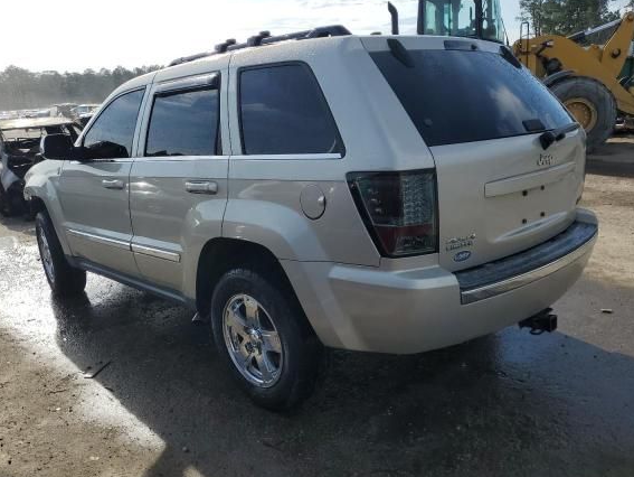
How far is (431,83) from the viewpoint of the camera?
2816 mm

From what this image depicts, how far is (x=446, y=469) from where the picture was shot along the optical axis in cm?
268

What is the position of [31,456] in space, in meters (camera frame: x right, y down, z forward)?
(-1.55, 1.18, 3.05)

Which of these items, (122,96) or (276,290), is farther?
(122,96)

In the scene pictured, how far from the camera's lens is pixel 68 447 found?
311cm

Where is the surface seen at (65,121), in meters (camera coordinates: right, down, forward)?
(-4.92, -2.28, 10.95)

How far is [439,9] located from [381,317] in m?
11.3

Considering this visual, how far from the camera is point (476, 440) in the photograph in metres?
2.88

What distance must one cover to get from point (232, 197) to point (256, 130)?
1.28ft

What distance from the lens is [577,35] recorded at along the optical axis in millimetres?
14142

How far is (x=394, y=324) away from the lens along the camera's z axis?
8.29 ft

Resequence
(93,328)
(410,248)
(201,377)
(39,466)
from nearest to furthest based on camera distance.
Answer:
1. (410,248)
2. (39,466)
3. (201,377)
4. (93,328)

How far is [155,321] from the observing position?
15.9ft

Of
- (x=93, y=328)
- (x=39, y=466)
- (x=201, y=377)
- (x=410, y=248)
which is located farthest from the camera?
(x=93, y=328)

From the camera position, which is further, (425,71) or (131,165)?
(131,165)

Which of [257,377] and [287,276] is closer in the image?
[287,276]

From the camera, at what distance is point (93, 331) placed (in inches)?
185

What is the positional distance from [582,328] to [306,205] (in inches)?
102

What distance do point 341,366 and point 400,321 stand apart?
53.9 inches

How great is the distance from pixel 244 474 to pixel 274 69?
2.08m

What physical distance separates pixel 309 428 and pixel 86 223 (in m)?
2.60

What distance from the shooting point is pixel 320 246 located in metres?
2.64

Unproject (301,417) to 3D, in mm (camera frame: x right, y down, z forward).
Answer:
(-89, 1017, 3203)
